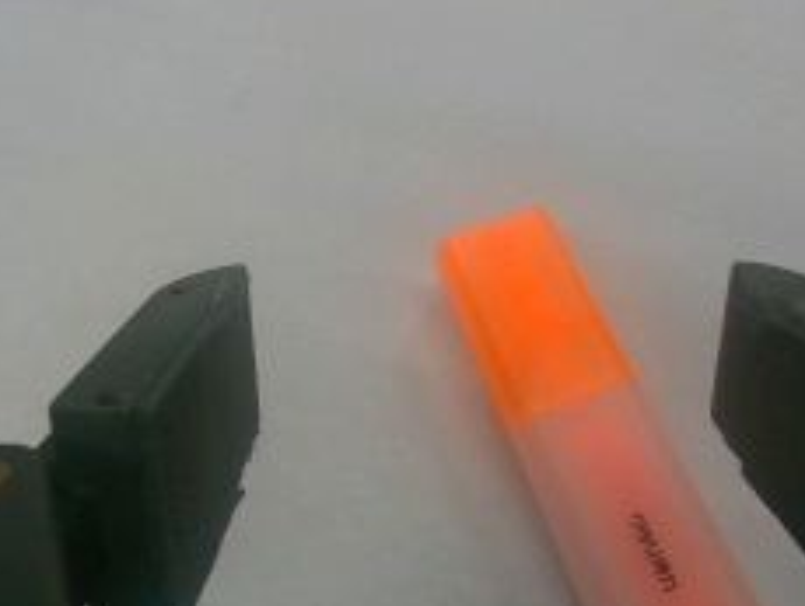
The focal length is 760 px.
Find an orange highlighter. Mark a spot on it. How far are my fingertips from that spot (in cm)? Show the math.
Where the fingertips would meet: pixel (493, 366), depth ≈ 11.2 cm
Orange highlighter: pixel (603, 467), depth ≈ 12.4 cm
Ahead = object depth - fingertip depth = 12.4 - 11.2 = 1.2 cm
Right of the fingertips ≈ 1.9 cm
Down from the fingertips ≈ 1.7 cm
Distance = √(ahead² + right² + down²) = √(1.2² + 1.9² + 1.7²) = 2.8 cm
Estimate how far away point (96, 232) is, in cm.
16.9
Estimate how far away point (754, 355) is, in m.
0.091
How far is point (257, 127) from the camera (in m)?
0.181
